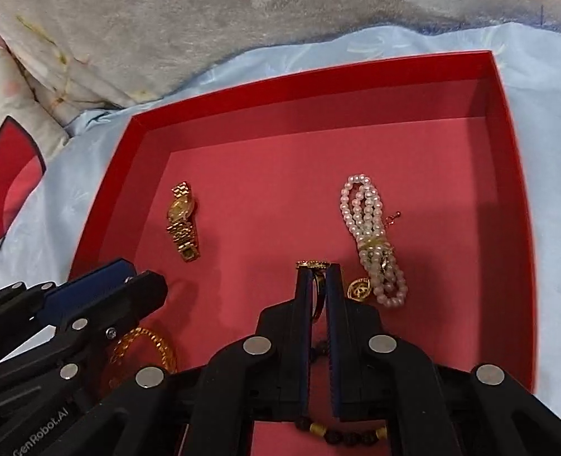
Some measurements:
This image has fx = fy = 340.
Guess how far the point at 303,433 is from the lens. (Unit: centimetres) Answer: approx. 14.5 centimetres
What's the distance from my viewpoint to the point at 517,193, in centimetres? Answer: approx. 10.4 centimetres
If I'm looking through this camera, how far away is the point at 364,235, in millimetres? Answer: approx. 161 millimetres
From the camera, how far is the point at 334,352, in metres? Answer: approx. 0.082 metres
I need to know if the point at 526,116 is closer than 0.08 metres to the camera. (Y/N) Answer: N
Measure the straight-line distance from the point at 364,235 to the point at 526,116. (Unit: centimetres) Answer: approx. 11.6 centimetres
